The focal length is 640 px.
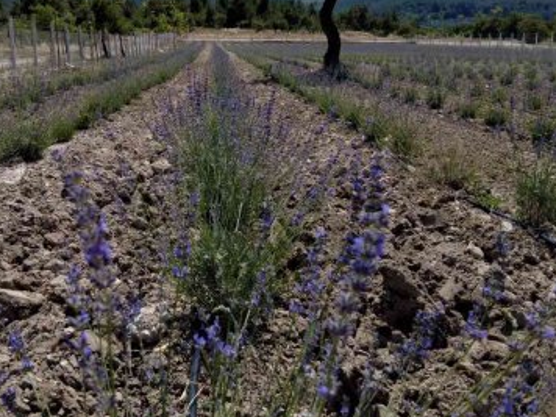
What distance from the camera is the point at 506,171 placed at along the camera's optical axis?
19.9 feet

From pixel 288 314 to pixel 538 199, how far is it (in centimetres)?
229

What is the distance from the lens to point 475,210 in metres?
4.82

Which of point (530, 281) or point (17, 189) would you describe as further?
point (17, 189)

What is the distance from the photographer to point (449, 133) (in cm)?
776

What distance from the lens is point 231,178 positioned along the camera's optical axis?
3845 millimetres

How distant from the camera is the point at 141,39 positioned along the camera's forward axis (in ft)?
138

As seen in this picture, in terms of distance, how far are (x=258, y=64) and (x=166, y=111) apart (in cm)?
1748

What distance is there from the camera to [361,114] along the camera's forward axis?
7.88 metres

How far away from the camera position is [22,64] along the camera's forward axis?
78.1ft

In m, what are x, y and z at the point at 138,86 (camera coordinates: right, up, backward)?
(-2.68, 2.34, -12.05)

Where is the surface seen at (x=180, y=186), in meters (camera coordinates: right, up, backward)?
(-0.61, 0.14, -3.98)

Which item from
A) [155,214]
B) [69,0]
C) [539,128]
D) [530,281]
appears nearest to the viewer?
[530,281]

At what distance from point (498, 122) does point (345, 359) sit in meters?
7.17

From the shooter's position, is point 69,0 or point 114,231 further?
point 69,0

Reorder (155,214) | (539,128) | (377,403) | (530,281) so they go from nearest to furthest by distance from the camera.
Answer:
(377,403), (530,281), (155,214), (539,128)

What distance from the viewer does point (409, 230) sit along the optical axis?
4.31 metres

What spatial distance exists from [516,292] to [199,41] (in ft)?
246

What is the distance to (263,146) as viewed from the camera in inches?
174

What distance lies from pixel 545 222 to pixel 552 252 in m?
0.47

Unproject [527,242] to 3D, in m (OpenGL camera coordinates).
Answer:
(1.57, -0.21, -4.18)

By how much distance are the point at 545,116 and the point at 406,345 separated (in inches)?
309

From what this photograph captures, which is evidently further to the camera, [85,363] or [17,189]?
[17,189]
